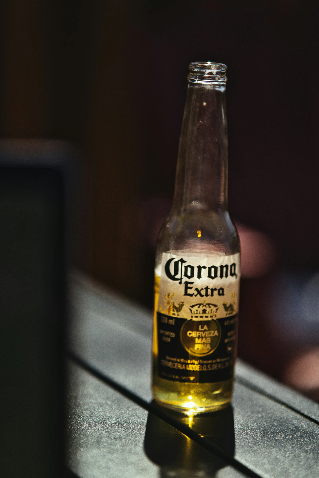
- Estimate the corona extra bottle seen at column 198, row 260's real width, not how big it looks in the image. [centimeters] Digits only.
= 5.6
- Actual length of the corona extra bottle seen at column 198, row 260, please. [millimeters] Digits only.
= 241
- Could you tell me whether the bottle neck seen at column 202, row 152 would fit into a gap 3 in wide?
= Yes.
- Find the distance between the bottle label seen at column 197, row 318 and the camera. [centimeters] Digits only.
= 56.2
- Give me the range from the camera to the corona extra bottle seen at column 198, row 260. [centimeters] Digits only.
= 56.7
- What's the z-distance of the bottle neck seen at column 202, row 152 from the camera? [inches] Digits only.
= 23.4
